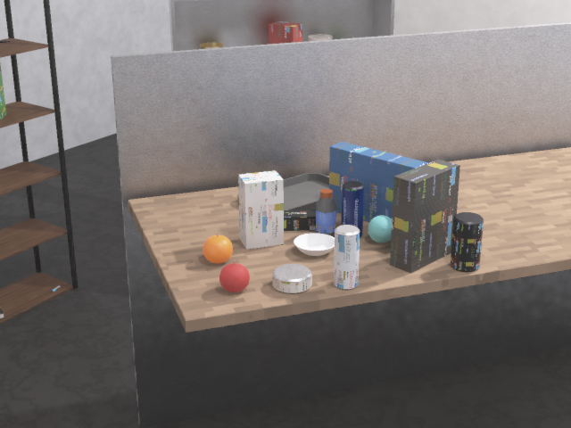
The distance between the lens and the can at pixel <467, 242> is 6.6 feet.
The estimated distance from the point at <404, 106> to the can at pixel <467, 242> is 2.5 feet.
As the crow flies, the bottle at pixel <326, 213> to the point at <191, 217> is 1.2 feet.
